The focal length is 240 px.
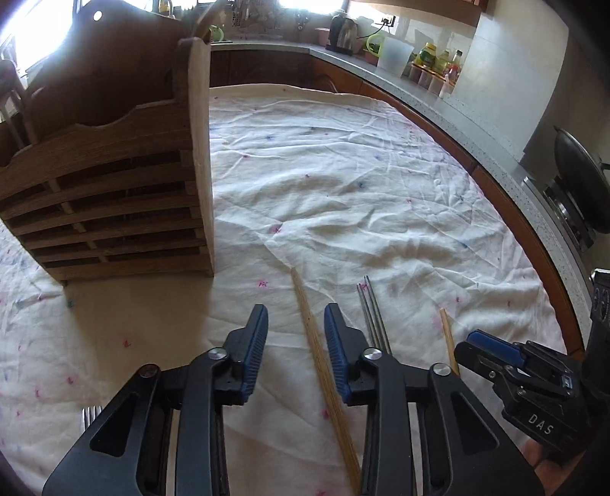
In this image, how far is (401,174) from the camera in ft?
0.879

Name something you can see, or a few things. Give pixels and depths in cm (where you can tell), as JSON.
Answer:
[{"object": "wooden utensil holder", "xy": [111, 198], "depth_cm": 8.4}, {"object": "wooden chopstick", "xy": [324, 370], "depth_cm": 12.7}, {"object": "pan", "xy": [579, 183]}, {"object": "kettle", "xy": [343, 32]}, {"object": "wrinkled white cloth", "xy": [362, 183], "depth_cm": 23.9}, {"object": "fork", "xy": [91, 413]}]

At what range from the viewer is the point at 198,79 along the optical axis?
0.068 meters

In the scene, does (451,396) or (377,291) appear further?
(377,291)

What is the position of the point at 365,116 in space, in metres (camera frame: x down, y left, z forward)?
(-0.247, -0.132, 0.369)

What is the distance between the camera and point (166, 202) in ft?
0.312

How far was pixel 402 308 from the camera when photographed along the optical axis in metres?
0.160

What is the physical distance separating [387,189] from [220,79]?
99.2cm

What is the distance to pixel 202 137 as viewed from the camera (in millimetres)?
97

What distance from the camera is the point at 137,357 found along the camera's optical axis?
0.359ft

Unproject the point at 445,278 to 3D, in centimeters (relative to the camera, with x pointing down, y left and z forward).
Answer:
(2.6, -14.0, 18.3)

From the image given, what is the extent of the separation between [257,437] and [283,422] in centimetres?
1.7

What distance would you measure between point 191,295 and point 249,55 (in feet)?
3.532

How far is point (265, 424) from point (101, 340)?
11.7 centimetres

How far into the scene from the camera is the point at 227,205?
191mm

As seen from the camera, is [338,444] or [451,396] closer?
[451,396]

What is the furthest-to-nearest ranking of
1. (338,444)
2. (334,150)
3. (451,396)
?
(334,150) > (338,444) > (451,396)

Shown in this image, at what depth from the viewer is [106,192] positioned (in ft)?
0.266
